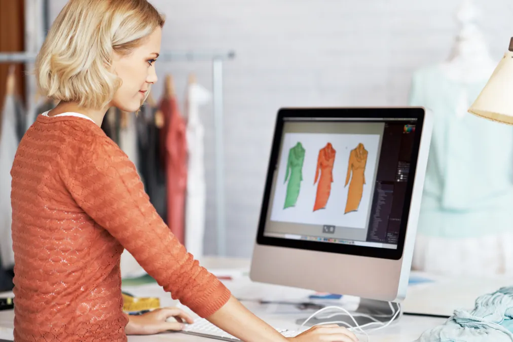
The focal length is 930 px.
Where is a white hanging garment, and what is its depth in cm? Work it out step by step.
Position in the image: (195, 170)
Endpoints: (194, 258), (195, 84)
Apparent size = √((195 - 194)² + (258 - 84)²) = 174 px
Actual size ≈ 71.0 cm
Depth = focal length × actual size / apparent size = 930 × 71.0 / 174 = 379.5 cm
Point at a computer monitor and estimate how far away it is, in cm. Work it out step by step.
Position in the image: (343, 200)
Endpoints: (314, 290), (374, 109)
Apparent size = √((374 - 314)² + (290 - 109)²) = 191 px
Actual size ≈ 43.9 cm
Depth = focal length × actual size / apparent size = 930 × 43.9 / 191 = 213.8 cm
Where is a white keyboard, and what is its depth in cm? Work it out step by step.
Position in the image: (219, 333)
Endpoints: (183, 329), (295, 335)
Apparent size = √((295 - 183)² + (335 - 329)²) = 112 px
Actual size ≈ 24.3 cm
Depth = focal length × actual size / apparent size = 930 × 24.3 / 112 = 201.8 cm
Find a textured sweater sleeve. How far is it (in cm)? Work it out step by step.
Position in the image: (137, 223)
Endpoints: (73, 144), (214, 310)
Apparent size = √((214 - 73)² + (310 - 144)²) = 218 px
Actual size ≈ 40.4 cm
Depth = focal length × actual size / apparent size = 930 × 40.4 / 218 = 172.3 cm
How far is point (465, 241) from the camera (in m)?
3.418
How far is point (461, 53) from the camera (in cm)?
342.6
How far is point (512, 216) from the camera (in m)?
3.420
